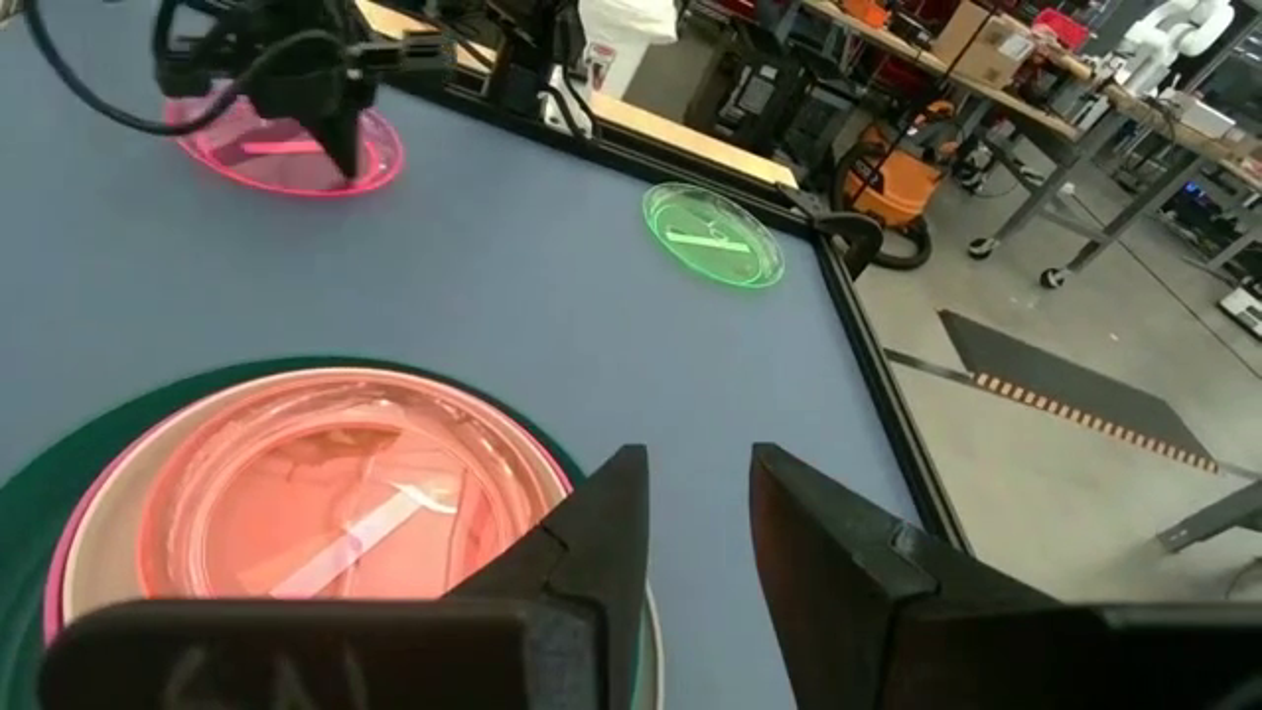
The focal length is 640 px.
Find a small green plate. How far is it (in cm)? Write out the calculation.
Pixel: (714, 233)
Opposite edges: (644, 198), (782, 275)
Apparent size = √((782 - 644)² + (275 - 198)²) = 158 px
Physical size ≈ 15.3 cm
Depth = focal length · physical size / apparent size = 640 · 15.3 / 158 = 62.0 cm
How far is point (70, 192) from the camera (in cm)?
35.8
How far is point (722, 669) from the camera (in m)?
0.327
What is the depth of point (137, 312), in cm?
32.5
